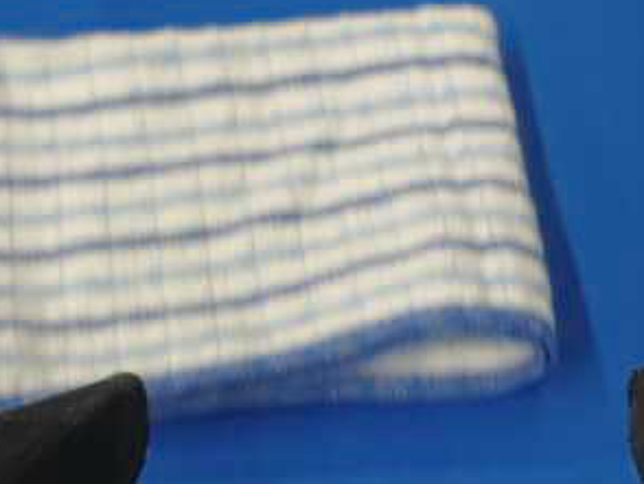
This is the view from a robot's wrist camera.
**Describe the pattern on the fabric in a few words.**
Blue stripes and checks on white

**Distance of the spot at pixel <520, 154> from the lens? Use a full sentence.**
The image puts the spot at pixel <520, 154> at a depth of 16.1 in.

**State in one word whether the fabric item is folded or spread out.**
Folded

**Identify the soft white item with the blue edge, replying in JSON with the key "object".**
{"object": "cloth"}

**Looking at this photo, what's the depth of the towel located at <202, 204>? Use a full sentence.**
The camera is separated from the towel located at <202, 204> by 15.8 in.

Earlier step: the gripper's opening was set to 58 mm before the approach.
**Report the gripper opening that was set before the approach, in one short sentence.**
The gripper opening was set to 58 mm.

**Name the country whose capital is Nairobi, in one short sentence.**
Nairobi is the capital of Kenya.

